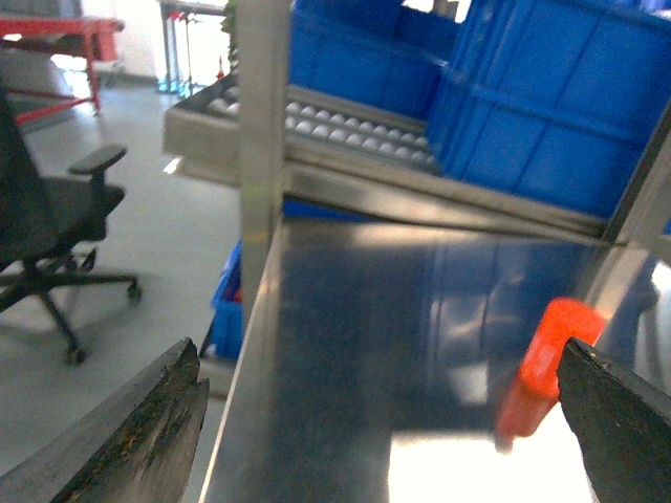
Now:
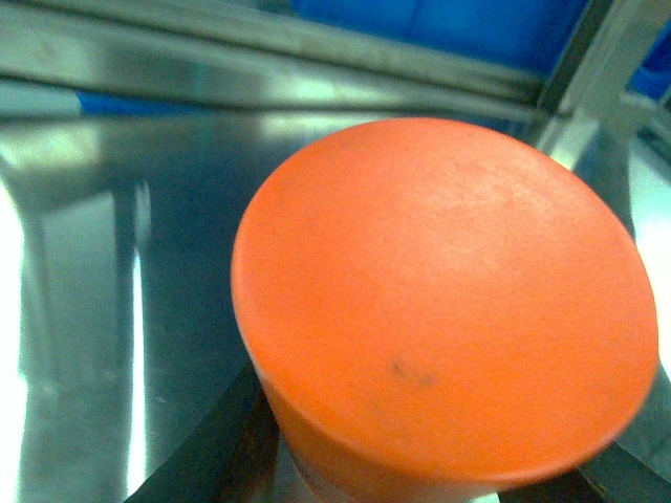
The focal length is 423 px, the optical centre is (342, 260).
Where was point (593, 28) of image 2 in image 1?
[637, 193]
